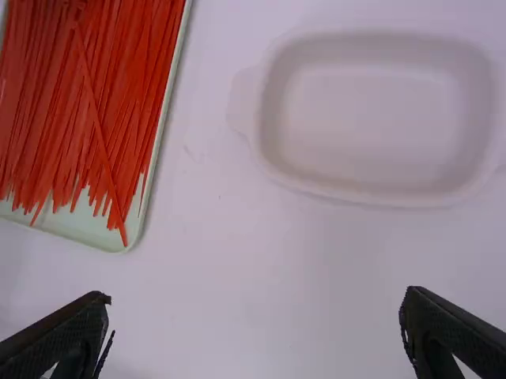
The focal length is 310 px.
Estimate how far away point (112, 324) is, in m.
0.35
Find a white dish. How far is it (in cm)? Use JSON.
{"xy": [373, 118], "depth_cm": 28.4}
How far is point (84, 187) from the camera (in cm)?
36.1
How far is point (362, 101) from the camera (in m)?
0.29
